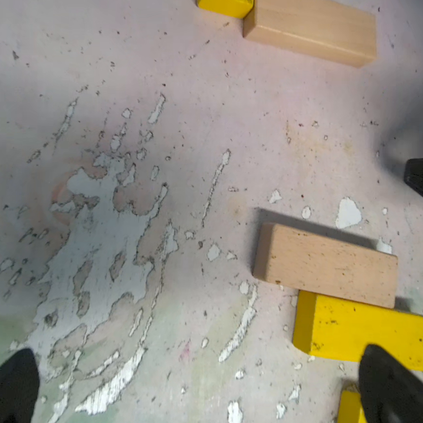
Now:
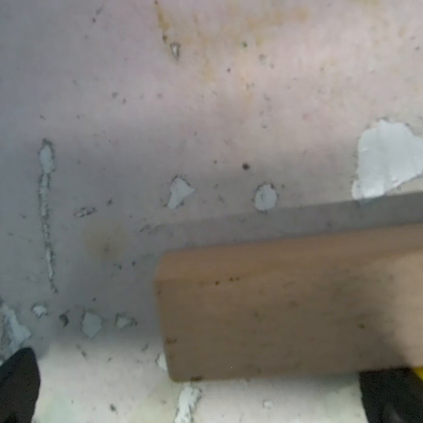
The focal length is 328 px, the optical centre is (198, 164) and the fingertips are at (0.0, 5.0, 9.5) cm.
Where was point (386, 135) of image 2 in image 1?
[348, 203]
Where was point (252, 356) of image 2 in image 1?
[303, 276]
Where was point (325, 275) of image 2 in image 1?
[335, 245]
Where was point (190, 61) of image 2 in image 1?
[293, 146]
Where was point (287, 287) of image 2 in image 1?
[322, 245]
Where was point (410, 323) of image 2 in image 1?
[358, 278]
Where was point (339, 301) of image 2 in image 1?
[337, 259]
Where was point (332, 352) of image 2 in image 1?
[331, 283]
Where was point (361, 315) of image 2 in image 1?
[343, 268]
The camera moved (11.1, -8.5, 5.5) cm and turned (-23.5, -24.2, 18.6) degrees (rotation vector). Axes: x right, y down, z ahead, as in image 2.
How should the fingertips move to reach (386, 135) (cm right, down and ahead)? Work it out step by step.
In image 1: (348, 203)
Lens distortion: small
With the camera's turn undone = (348, 203) rotated by (23.5, 24.2, -18.6) degrees = (578, -55)
Disparity in x = 578 − 386 = 192 px
Pixels from centre = 578 − 198 = 380 px
Depth = (focal length × move right − pixels from centre × move ahead) ÷ disparity = (328 × 11.1 − 380 × 5.5) ÷ 192 = (3640.8 − 2090) ÷ 192 = 1550.8 ÷ 192 = 8.1 cm
Right of the camera = (x − centre x) × depth ÷ focal length = (386 − 198) × 8.1 ÷ 328 = 4.6 cm
Down from the camera = (y − centre y) × depth ÷ focal length = (135 − 164) × 8.1 ÷ 328 = -0.7 cm
From the fingertips = (right, down, depth) − fingertips = (4.6, -0.7, 8.1) − (0.0, 5.0, 9.5) = (4.6, -5.7, -1.4) cm
Between the fingers? no
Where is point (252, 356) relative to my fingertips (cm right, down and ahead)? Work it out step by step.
In image 1: (303, 276)
Lens distortion: small
With the camera's turn undone = (303, 276) rotated by (23.5, 24.2, -18.6) degrees = (501, 74)
Disparity in y = 74 − 356 = -282 px
Pixels from centre = 74 − 164 = -90 px
Depth = (focal length × move down − pixels from centre × move ahead) ÷ disparity = (328 × (-8.5) − (-90) × 5.5) ÷ (-282) = (-2788 − (-495)) ÷ (-282) = -2293 ÷ (-282) = 8.1 cm
Right of the camera ≈ 1.3 cm
Down from the camera ≈ 4.4 cm
From the fingertips = (right, down, depth) − fingertips = (1.3, 4.4, 8.1) − (0.0, 5.0, 9.5) = (1.3, -0.6, -1.4) cm
Between the fingers? maybe
